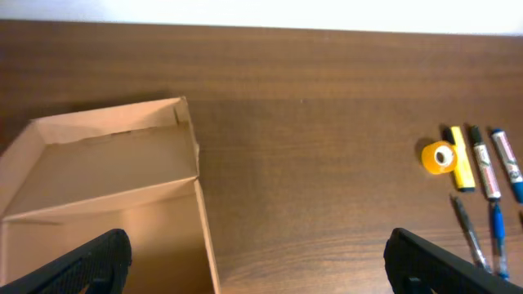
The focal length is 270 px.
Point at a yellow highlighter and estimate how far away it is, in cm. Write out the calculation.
Pixel: (453, 135)
Edge pixels: (450, 127), (468, 191)
Span in the image = √((468 − 450)² + (191 − 127)²) = 66 px
Real span ≈ 11.5 cm
Distance = focal length × real span / span in the image = 270 × 11.5 / 66 = 47.0 cm
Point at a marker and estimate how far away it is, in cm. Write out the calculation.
Pixel: (480, 148)
Edge pixels: (472, 127), (495, 199)
Span in the image = √((495 − 472)² + (199 − 127)²) = 76 px
Real span ≈ 13.4 cm
Distance = focal length × real span / span in the image = 270 × 13.4 / 76 = 47.6 cm
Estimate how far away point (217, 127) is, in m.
0.424
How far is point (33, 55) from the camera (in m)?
0.411
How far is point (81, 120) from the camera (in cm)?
35.9
